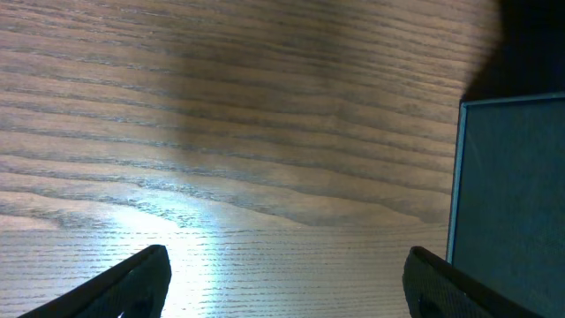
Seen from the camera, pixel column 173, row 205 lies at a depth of 16.3 centimetres.
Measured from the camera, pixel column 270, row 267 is 18.0 centimetres away.
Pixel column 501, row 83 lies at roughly 19.9 centimetres from the camera.
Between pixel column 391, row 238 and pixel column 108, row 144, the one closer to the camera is pixel column 108, row 144.
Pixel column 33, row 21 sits 13.8 centimetres from the camera.
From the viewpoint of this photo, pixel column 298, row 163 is 17.5 centimetres away.
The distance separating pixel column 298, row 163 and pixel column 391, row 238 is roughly 8.5 centimetres.
